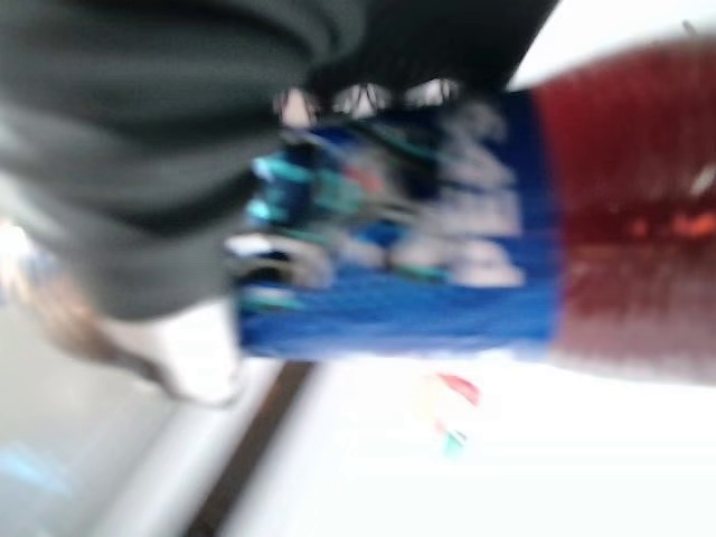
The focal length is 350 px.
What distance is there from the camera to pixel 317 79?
90mm

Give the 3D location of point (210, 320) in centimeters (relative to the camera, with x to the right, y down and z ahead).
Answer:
(-2.6, 0.7, 7.0)

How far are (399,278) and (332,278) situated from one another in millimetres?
17

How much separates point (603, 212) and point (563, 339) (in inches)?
1.19

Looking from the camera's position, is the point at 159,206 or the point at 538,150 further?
the point at 538,150

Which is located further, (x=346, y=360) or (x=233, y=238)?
(x=346, y=360)

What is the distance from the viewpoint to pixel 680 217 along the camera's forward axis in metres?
0.067

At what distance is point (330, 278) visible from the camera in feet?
0.304

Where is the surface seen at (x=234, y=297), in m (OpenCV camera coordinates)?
(-0.025, 0.003, 0.081)

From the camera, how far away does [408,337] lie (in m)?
0.094

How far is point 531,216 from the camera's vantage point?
83 mm

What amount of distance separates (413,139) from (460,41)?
0.070 feet

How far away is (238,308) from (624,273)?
0.088 metres

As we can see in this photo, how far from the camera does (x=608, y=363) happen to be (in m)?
0.078

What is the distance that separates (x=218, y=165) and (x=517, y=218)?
0.068m

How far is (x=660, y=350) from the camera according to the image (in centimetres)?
8.3

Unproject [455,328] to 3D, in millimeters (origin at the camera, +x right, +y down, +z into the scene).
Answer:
(30, 11, 91)

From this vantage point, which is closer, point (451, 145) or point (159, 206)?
point (159, 206)

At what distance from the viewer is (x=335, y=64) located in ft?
0.270

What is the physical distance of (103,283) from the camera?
0.190 feet

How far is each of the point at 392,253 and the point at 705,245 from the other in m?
0.057
